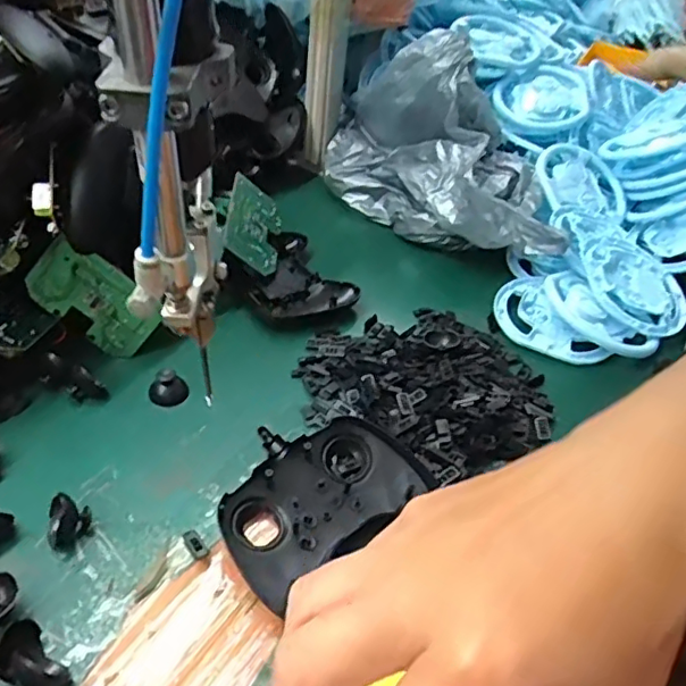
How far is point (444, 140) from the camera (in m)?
0.551
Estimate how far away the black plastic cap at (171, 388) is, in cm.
44.0
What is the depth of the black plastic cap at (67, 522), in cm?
35.5
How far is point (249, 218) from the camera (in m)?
0.545
